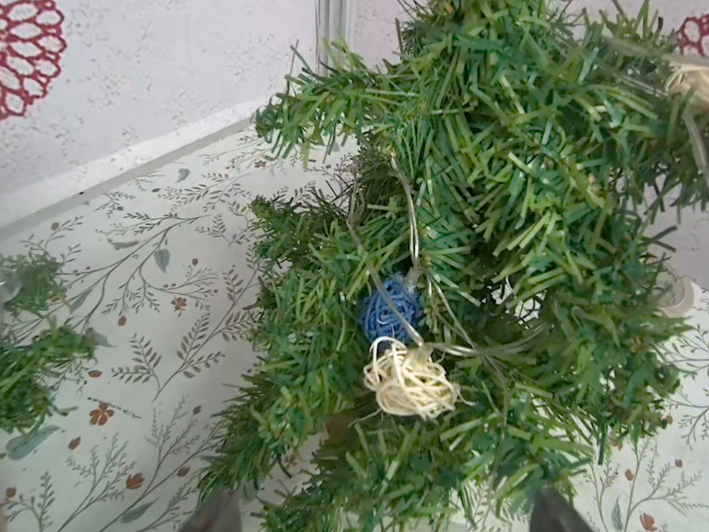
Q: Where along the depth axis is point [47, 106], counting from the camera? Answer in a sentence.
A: Seen from the camera, point [47, 106] lies at a depth of 51 cm.
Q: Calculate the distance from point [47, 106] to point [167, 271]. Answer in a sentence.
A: Point [47, 106] and point [167, 271] are 20 cm apart.
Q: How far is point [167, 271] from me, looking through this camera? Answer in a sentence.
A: The camera sees point [167, 271] at a depth of 48 cm.
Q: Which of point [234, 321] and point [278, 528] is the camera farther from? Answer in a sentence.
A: Between point [234, 321] and point [278, 528], the greater distance from the camera belongs to point [234, 321].
